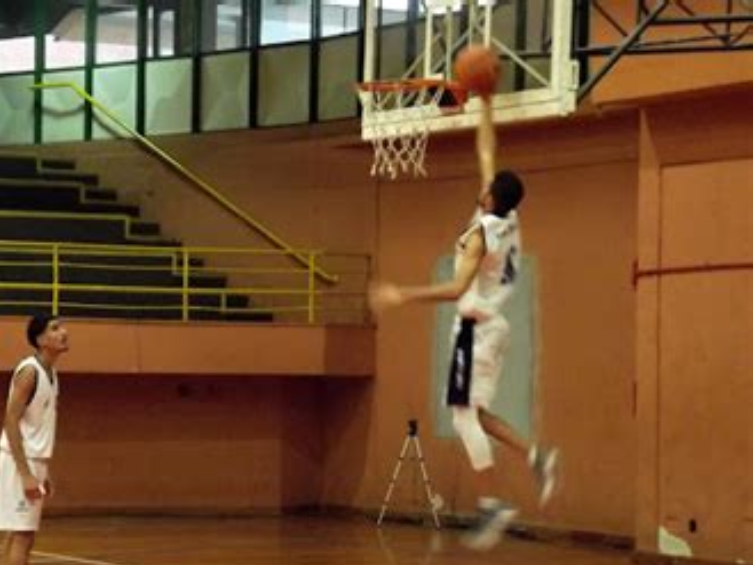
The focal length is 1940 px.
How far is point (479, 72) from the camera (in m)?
8.672
